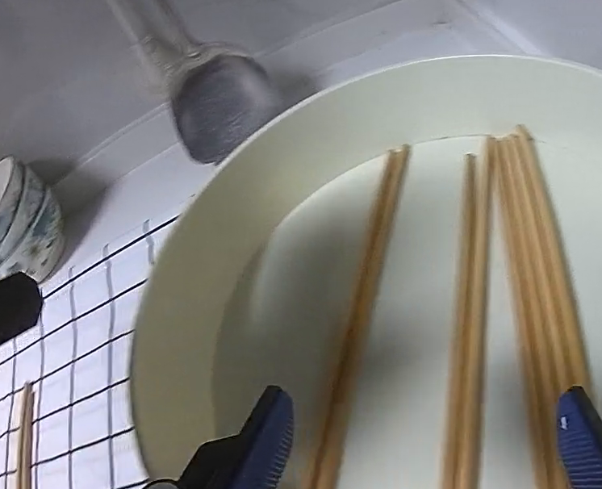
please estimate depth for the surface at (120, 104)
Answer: Maybe 0.471 m.
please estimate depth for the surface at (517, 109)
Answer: Maybe 0.264 m.
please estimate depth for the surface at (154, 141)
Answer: Maybe 0.499 m.
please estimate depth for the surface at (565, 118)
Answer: Maybe 0.244 m.
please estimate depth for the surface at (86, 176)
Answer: Maybe 0.508 m.
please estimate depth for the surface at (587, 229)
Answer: Maybe 0.223 m.
